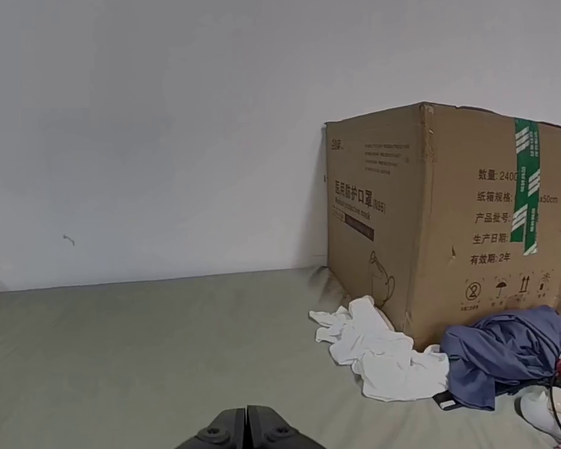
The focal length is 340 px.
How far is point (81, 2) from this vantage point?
90.5 cm

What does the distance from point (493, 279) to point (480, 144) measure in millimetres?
279

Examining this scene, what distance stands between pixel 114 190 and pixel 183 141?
0.958ft

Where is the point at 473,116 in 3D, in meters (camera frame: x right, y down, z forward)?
(0.352, -0.203, 0.549)

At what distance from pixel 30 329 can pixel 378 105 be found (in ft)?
4.327

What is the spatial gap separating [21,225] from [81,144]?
394 mm

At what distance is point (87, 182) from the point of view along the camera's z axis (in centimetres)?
104.9

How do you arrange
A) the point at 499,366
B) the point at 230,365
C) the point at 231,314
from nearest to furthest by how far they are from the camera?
1. the point at 499,366
2. the point at 230,365
3. the point at 231,314

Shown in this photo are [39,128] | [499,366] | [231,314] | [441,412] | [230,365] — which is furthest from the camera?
[39,128]

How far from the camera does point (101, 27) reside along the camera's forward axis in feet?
3.089

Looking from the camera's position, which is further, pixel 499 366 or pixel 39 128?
pixel 39 128

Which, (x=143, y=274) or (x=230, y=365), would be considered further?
(x=143, y=274)

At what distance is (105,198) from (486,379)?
3.910 feet

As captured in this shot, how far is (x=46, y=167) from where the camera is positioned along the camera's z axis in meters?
1.011

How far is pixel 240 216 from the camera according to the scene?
115.8cm

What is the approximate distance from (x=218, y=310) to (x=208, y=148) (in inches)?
20.90

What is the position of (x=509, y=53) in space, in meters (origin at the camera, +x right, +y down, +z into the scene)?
(0.980, -0.751, 1.142)

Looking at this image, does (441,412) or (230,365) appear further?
(230,365)

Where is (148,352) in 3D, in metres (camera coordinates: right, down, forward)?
(-0.292, 0.280, 0.681)

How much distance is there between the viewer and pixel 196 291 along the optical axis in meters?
1.021

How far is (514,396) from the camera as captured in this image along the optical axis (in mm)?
480

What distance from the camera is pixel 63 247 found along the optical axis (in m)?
1.075

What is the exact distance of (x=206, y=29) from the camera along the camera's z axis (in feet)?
3.293
